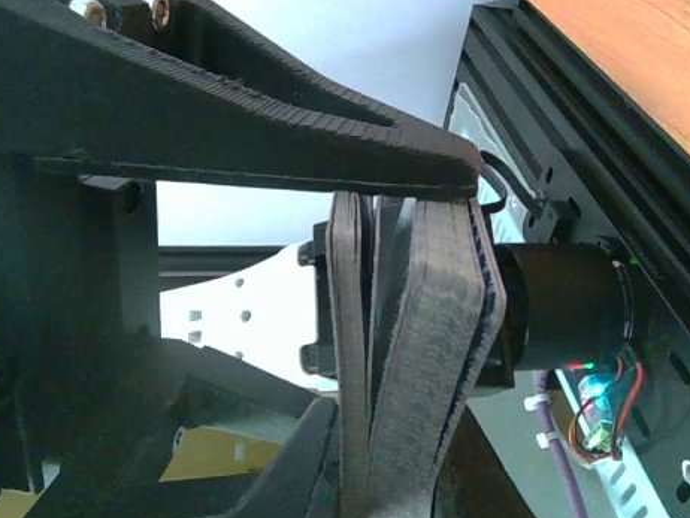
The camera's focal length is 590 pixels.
camera range gap pixel (248, 18) over pixel (465, 300) (inches)	15.8
pixel (344, 420) camera depth (inches)	2.8
front-most of pixel (32, 109), pixel (656, 424)	pixel (32, 109)
farther of pixel (236, 166) and pixel (639, 463)	pixel (639, 463)
